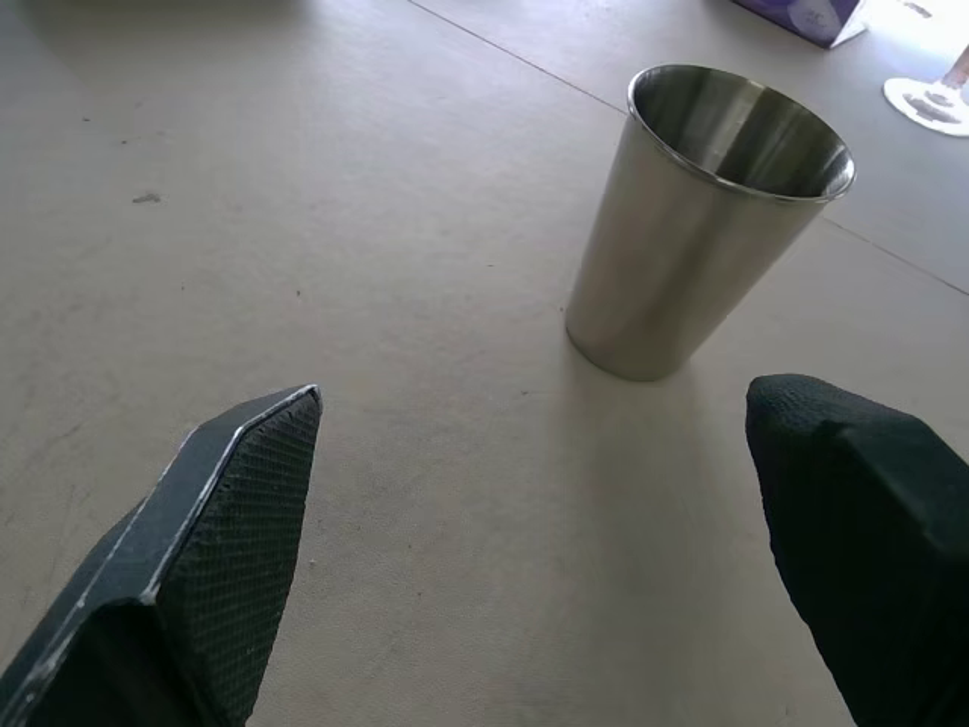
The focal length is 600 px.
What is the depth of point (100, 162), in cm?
20.9
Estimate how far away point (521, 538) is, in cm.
15.1
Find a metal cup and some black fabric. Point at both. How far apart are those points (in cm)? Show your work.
Metal cup: at (651, 273), depth ≈ 16.6 cm
Black fabric: at (863, 488), depth ≈ 6.5 cm
Gap in the image plane ≈ 3.9 cm
Depth gap = 16.6 - 6.5 = 10.1 cm
Straight-line distance = √(gap in the image plane² + depth gap²) = √(3.9² + 10.1²) = 10.8 cm
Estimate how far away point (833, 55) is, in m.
0.423
